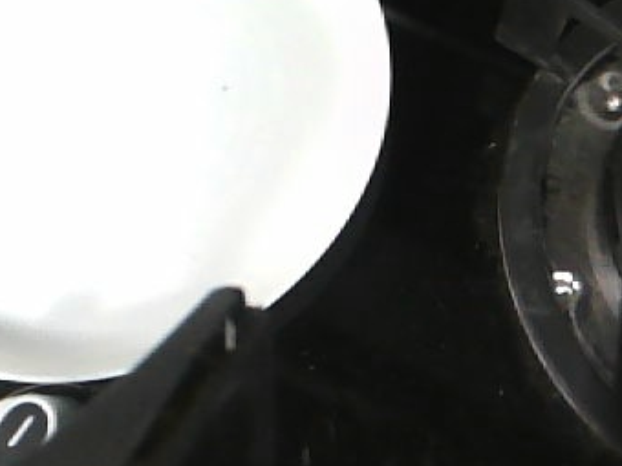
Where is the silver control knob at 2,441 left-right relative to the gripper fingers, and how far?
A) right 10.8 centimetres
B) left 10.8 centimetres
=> B) left 10.8 centimetres
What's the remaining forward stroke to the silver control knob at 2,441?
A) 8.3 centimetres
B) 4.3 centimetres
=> A) 8.3 centimetres
